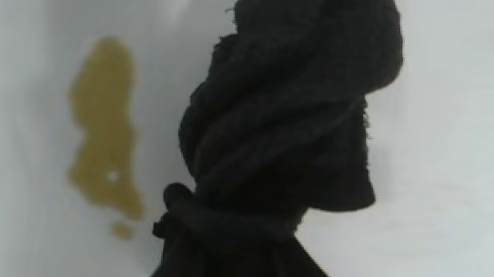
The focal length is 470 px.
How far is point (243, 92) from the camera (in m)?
0.118
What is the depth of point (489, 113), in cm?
17.6
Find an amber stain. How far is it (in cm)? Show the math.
Location: (100, 173)
Edge pixels: (96, 42), (107, 206)
Apparent span = sqrt((107 - 96)^2 + (206 - 42)^2) = 164 px
True span ≈ 7.5 cm
Depth = focal length * true span / apparent span = 470 * 7.5 / 164 = 21.5 cm
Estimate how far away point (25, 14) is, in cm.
21.6
